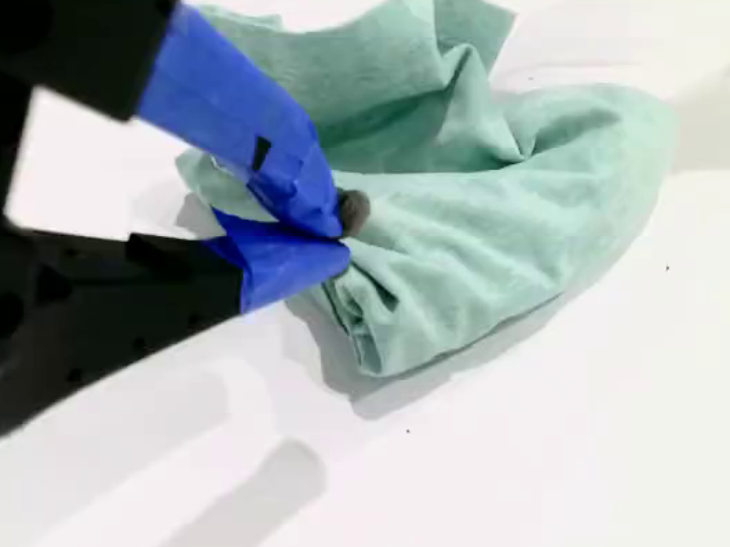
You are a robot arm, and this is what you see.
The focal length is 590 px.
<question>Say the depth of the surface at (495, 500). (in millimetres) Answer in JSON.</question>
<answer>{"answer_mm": 130}</answer>
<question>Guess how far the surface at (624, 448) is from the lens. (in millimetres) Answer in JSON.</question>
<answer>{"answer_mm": 136}</answer>
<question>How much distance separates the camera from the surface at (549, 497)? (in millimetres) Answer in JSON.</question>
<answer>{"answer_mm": 129}</answer>
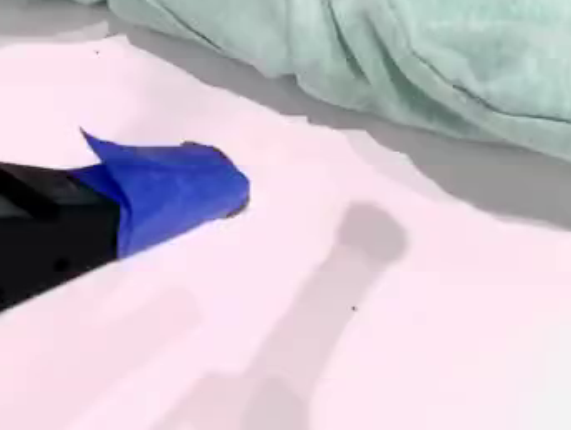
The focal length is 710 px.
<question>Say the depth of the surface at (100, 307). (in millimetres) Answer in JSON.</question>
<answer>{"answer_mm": 172}</answer>
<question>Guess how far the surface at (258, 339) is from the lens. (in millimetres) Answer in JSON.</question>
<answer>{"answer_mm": 152}</answer>
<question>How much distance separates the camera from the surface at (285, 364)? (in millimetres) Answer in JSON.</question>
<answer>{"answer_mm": 147}</answer>
